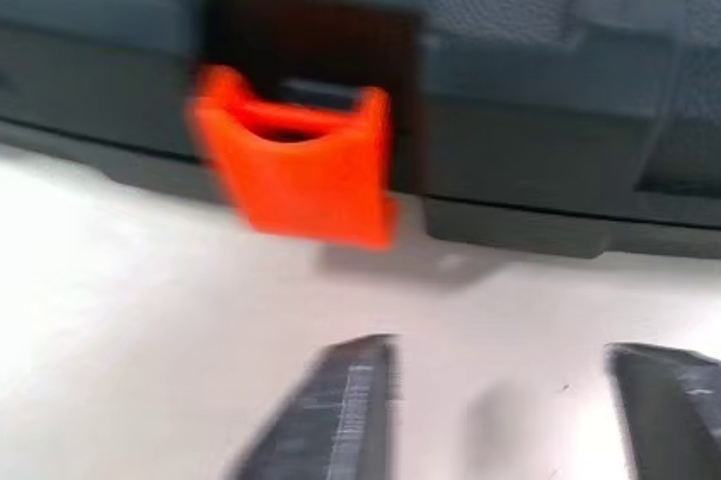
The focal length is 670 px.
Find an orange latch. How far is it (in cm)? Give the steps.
Position in the image: (302, 172)
Endpoints: (203, 143), (385, 170)
Size in the image = √((385 − 203)² + (170 − 143)²) = 184 px
Actual size ≈ 2.9 cm
Depth = focal length × actual size ÷ size in the image = 670 × 2.9 ÷ 184 = 10.6 cm
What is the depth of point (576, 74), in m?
0.097
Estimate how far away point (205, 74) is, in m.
0.105
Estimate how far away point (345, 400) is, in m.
0.077
